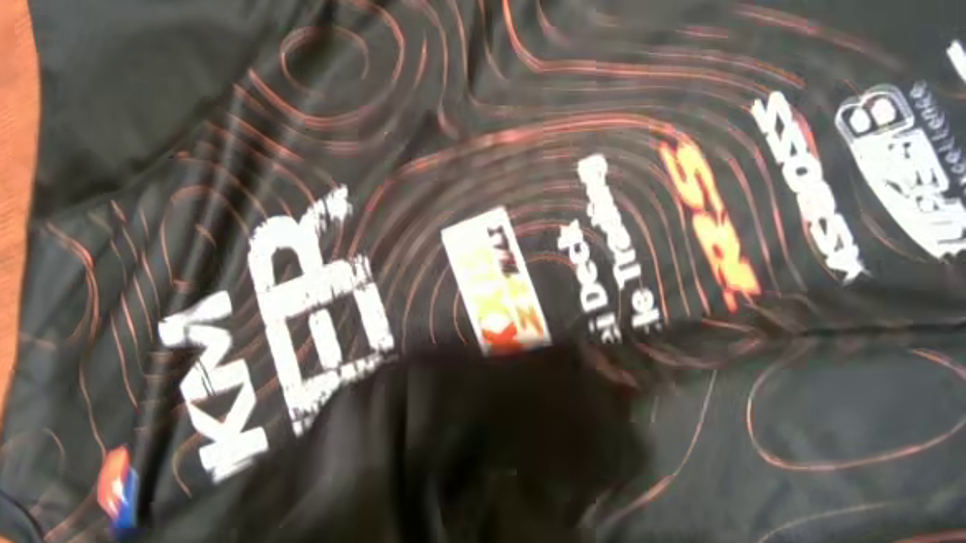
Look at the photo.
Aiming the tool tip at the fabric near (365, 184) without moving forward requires 3 cm to the left and 2 cm up.
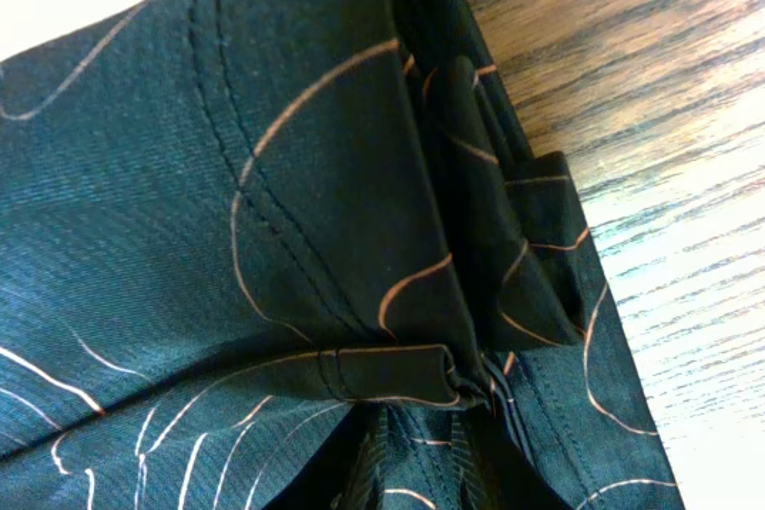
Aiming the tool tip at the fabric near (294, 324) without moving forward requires 2 cm to the left and 3 cm up.
